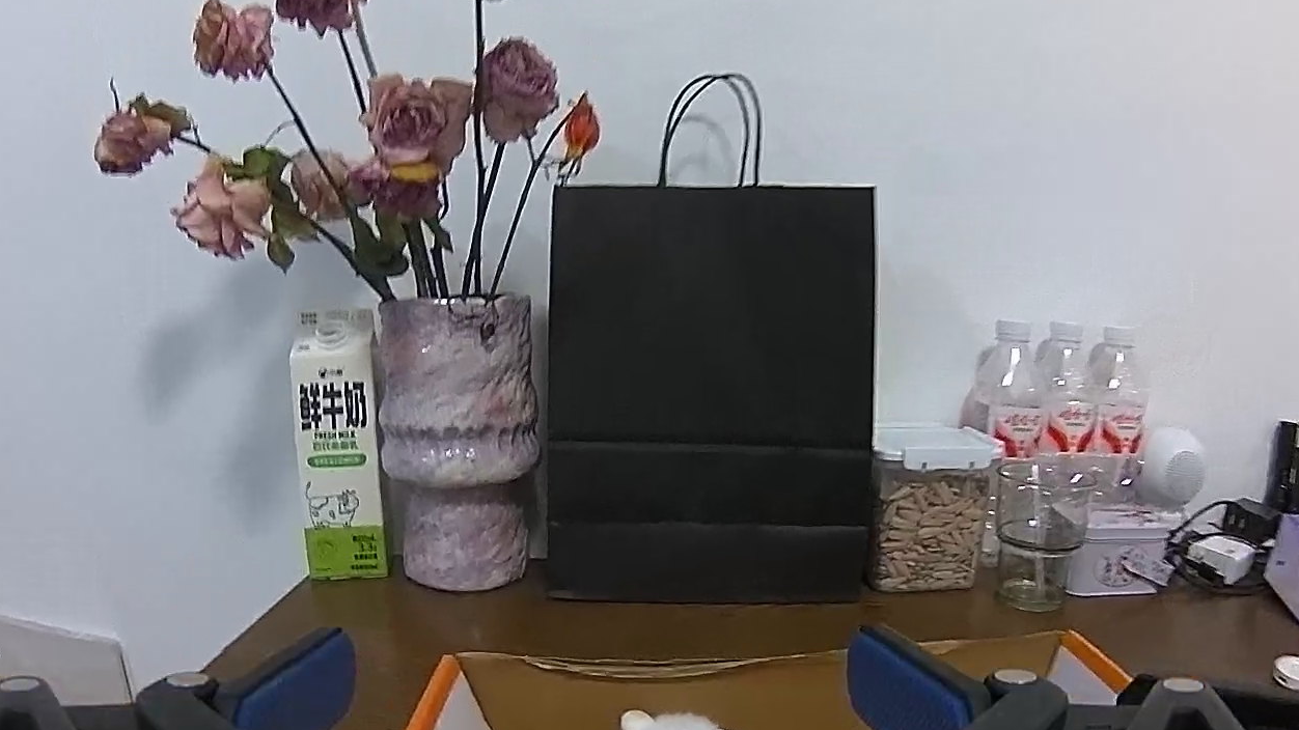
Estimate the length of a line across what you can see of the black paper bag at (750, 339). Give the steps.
Actual size ≈ 24.9 cm
Edge pixels: (549, 336), (873, 341)
Apparent size = √((873 − 549)² + (341 − 336)²) = 324 px
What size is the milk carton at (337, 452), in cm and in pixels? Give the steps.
Actual size ≈ 23.4 cm
Edge pixels: (329, 311), (345, 577)
Apparent size = √((345 − 329)² + (577 − 311)²) = 266 px
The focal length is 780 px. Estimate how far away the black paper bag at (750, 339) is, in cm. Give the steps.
Depth = focal length × actual size / apparent size = 780 × 24.9 / 324 = 59.9 cm
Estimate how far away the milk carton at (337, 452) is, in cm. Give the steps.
Depth = focal length × actual size / apparent size = 780 × 23.4 / 266 = 68.6 cm
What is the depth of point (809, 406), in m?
0.579
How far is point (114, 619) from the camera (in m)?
0.811
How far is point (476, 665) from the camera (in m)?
0.368
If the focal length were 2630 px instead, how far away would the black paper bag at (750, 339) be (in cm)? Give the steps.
Depth = focal length × actual size / apparent size = 2630 × 24.9 / 324 = 202.1 cm
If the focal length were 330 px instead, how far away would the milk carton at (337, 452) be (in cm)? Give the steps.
Depth = focal length × actual size / apparent size = 330 × 23.4 / 266 = 29.0 cm
